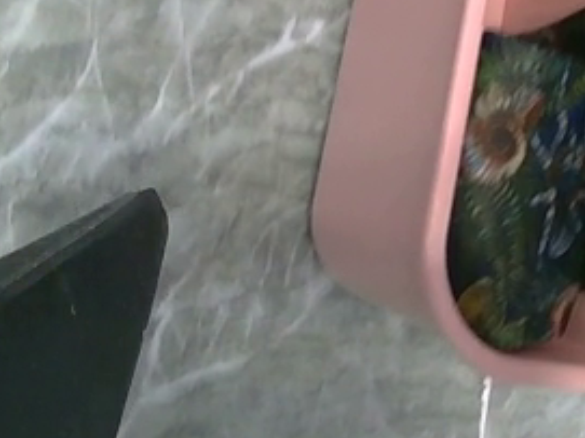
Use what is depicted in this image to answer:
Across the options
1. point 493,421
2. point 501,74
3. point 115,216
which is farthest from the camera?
point 493,421

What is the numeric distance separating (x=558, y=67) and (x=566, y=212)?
0.109ft

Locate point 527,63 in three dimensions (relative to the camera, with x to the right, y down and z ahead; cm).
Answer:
(5.1, -3.4, 17.7)

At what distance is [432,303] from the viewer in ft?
0.57

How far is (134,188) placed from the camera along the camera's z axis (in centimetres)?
23.2

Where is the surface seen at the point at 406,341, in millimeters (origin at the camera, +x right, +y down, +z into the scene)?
(36, 38, 265)

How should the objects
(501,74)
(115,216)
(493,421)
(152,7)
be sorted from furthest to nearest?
1. (493,421)
2. (152,7)
3. (501,74)
4. (115,216)

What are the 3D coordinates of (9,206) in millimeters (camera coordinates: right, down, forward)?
(-68, -4, 221)

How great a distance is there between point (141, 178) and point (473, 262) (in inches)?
3.76

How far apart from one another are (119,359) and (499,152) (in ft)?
0.29

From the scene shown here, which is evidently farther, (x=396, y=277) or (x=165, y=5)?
(x=165, y=5)

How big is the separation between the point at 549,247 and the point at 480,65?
0.04 metres

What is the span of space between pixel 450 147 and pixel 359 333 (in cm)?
10.0

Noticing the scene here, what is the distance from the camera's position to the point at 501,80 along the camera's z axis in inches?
6.95

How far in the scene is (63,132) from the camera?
8.82 inches

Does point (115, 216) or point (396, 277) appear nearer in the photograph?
point (115, 216)

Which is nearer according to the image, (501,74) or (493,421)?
(501,74)

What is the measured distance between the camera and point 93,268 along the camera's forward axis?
0.417ft

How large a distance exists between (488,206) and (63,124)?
111 millimetres

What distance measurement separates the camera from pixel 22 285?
4.25 inches

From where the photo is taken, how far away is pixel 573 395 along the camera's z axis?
0.29 m

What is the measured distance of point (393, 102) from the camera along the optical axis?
20.2 cm

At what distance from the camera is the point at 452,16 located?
180 millimetres
